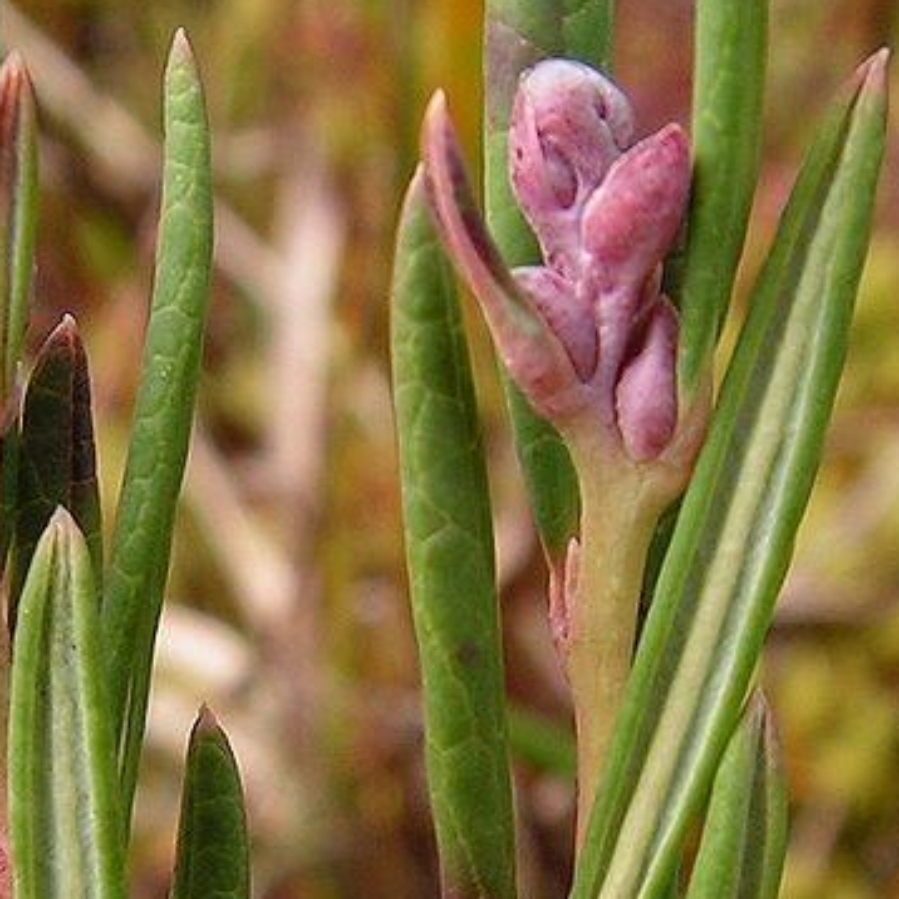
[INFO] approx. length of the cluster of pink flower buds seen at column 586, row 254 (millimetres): 11
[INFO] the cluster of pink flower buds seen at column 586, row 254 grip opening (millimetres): 6
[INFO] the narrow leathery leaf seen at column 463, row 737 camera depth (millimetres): 92
